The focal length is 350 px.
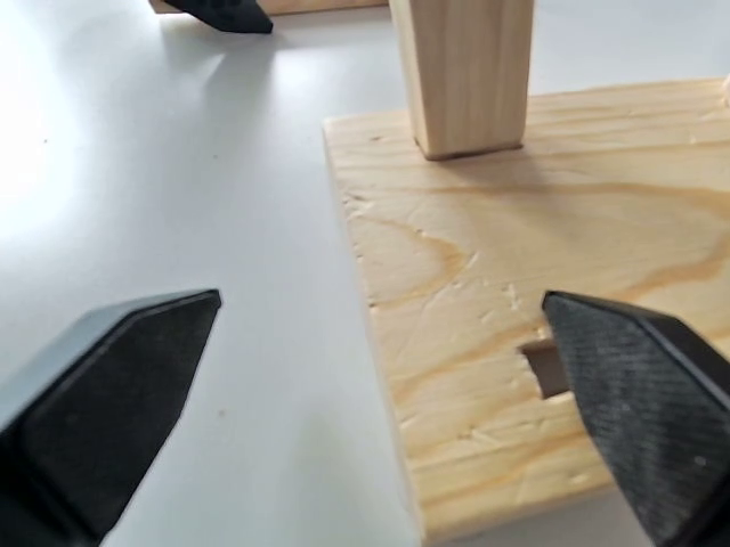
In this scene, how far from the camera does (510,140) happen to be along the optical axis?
14.3 cm

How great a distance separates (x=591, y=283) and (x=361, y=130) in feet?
0.355

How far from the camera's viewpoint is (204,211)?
0.166m

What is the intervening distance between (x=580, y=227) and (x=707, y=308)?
43mm

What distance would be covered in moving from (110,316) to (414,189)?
101 millimetres

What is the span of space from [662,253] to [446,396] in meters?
0.090

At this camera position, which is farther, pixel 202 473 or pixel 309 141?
pixel 309 141

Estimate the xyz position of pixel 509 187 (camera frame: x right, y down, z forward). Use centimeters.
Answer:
(5.2, -3.9, 13.2)

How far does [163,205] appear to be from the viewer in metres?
0.168

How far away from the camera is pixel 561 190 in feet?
0.430

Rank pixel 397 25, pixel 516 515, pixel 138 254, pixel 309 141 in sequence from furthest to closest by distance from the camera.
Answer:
pixel 309 141 > pixel 138 254 > pixel 397 25 > pixel 516 515

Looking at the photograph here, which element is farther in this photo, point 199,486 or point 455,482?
point 199,486

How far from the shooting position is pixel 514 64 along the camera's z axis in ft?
0.413

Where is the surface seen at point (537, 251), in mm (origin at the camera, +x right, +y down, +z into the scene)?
(54, -12, 114)

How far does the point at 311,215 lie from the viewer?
6.50 inches

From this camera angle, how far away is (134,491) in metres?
0.066

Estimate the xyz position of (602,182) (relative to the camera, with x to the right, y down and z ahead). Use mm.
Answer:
(89, -41, 134)

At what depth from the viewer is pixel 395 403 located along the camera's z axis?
0.280ft

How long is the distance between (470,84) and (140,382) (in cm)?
13.7

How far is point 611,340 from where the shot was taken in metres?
0.070

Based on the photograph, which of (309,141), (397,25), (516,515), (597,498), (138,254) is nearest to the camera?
(516,515)

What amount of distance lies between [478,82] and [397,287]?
0.278ft

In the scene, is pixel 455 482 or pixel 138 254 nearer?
pixel 455 482
